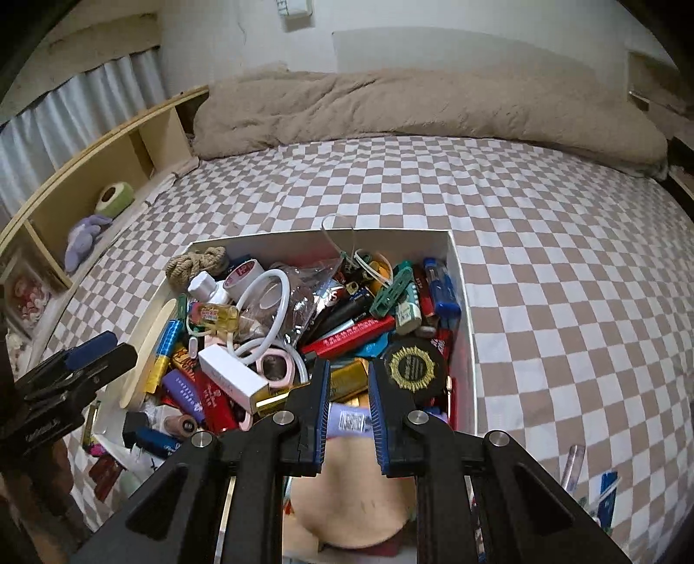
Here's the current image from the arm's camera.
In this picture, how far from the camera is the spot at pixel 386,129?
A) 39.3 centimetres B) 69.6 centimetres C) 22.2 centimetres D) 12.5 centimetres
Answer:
B
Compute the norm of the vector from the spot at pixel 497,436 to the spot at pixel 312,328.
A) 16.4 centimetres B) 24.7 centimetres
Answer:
A
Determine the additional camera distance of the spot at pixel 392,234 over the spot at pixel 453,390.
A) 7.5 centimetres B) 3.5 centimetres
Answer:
A
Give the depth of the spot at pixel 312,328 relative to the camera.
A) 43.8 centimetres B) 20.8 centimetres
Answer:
B
